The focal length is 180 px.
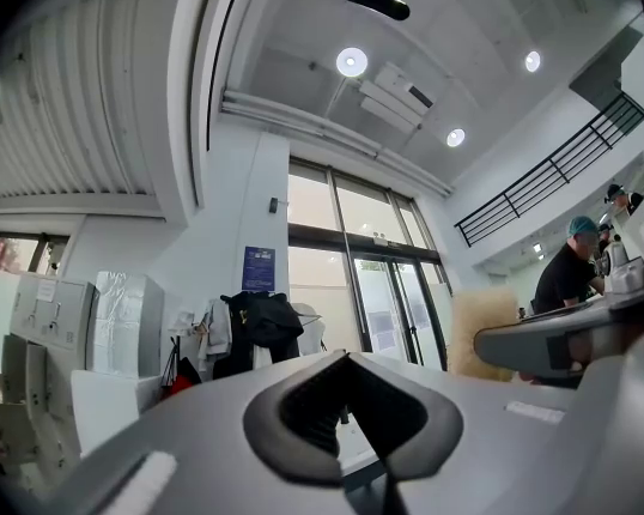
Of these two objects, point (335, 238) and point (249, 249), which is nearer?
point (249, 249)

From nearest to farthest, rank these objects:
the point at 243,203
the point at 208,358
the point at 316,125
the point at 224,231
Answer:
the point at 208,358, the point at 224,231, the point at 243,203, the point at 316,125

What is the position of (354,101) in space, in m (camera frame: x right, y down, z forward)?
(0.597, -3.236, 2.999)

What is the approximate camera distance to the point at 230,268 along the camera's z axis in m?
1.603

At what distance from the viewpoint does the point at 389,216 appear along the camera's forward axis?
3.884 metres

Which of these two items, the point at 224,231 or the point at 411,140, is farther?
the point at 411,140

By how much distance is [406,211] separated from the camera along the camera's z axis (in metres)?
4.342

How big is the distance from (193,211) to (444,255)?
15.690 ft

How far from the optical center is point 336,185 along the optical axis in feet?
11.791

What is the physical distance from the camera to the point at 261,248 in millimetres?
1829

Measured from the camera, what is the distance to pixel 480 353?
0.093m

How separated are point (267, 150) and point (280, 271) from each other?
6.891 feet

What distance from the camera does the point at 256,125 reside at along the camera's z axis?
2845 millimetres

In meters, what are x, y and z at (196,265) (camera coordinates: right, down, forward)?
(-1.143, 0.064, 1.491)

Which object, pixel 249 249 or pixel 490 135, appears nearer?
pixel 249 249

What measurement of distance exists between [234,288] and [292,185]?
7.143ft

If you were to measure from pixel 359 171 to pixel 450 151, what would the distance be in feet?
9.715

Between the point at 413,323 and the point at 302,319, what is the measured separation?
2.067 metres

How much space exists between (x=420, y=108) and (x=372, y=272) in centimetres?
384.3

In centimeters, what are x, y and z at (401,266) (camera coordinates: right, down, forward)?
(148.0, 16.3, 313.4)

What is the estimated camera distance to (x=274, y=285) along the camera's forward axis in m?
1.699

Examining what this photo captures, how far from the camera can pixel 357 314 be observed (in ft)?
7.436

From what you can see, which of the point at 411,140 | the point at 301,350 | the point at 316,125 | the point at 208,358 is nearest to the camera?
the point at 208,358
